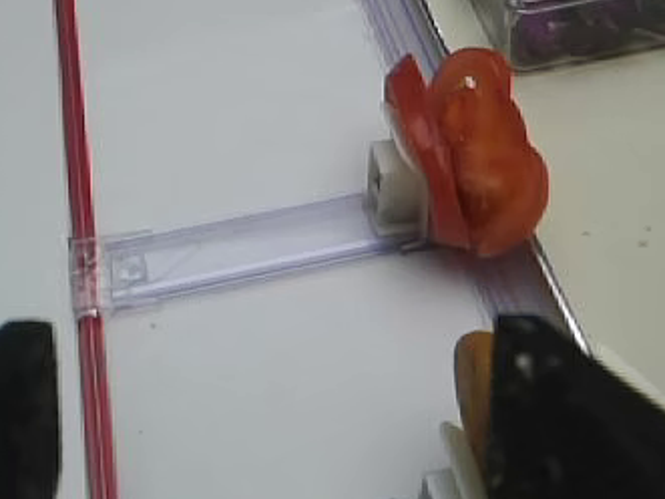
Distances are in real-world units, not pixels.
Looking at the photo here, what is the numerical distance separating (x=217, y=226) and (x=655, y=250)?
0.19 m

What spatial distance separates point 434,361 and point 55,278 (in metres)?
0.17

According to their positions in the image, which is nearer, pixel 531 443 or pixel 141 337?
pixel 531 443

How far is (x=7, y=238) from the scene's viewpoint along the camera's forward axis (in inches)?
17.25

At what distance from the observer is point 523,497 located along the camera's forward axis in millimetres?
111

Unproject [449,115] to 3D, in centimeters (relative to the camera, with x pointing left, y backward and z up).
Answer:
(-5.0, -42.2, 5.7)

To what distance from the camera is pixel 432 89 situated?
0.43 meters

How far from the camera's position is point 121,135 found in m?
0.47

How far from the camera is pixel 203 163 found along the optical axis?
1.513 ft

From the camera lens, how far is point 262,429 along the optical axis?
38.5cm

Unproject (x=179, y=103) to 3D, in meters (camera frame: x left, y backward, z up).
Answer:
(0.076, -0.483, 0.072)

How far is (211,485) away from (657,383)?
17.4 centimetres

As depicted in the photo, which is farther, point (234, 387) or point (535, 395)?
point (234, 387)

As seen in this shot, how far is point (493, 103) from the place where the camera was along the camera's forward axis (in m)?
0.41

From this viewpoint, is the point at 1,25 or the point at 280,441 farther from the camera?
the point at 1,25

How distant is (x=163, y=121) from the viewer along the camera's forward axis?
47.6 centimetres

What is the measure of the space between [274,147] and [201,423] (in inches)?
5.58

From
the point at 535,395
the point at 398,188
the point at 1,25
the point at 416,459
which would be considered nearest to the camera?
the point at 535,395

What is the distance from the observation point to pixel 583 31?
0.48 metres

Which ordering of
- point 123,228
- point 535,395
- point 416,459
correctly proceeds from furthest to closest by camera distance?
point 123,228
point 416,459
point 535,395

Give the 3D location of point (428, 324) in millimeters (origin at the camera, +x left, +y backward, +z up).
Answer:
(-39, -410, -30)

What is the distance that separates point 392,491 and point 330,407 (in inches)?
1.57

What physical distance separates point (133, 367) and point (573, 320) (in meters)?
0.17
